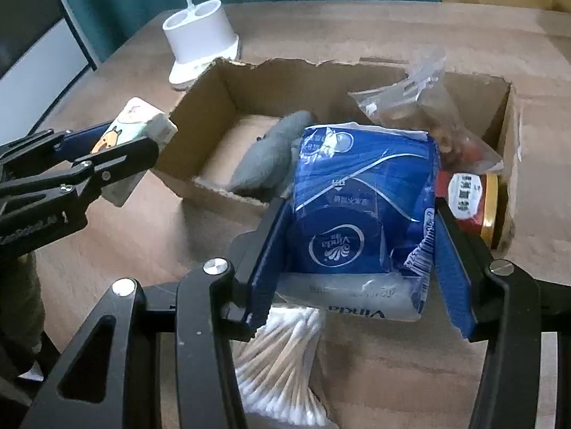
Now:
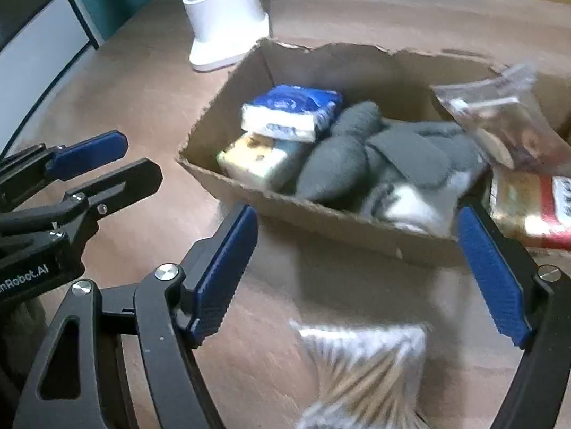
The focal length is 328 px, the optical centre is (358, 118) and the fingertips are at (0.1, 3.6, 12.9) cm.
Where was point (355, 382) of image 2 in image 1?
[256, 351]
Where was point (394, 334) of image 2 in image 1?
[294, 311]
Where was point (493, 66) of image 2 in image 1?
[406, 70]
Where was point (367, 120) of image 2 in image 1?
[298, 125]
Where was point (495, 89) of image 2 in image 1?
[403, 91]
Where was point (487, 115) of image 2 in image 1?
[396, 115]
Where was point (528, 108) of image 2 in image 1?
[433, 106]
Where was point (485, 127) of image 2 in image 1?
[398, 127]
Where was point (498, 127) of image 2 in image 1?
[411, 126]
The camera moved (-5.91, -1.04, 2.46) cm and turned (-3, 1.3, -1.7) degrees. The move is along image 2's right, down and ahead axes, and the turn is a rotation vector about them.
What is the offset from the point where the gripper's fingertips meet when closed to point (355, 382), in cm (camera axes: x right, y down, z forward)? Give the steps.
Match in image 1: (256, 351)
Lens distortion: too large to triangulate
Depth ≈ 11.9 cm
Right of the camera ≈ -0.2 cm
Down from the camera ≈ 12.6 cm
From the fingertips = (right, down, depth) − fingertips = (-0.2, 12.6, 11.9) − (0.1, 3.6, 12.9) = (-0.3, 9.0, -1.0) cm
Between the fingers? no
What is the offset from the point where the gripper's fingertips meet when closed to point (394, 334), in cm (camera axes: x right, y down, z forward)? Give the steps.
Match in image 1: (294, 311)
Lens distortion: too large to triangulate
Depth ≈ 13.9 cm
Right of the camera ≈ 1.8 cm
Down from the camera ≈ 10.9 cm
From the fingertips = (right, down, depth) − fingertips = (1.8, 10.9, 13.9) − (0.1, 3.6, 12.9) = (1.7, 7.3, 1.0) cm
Between the fingers? no
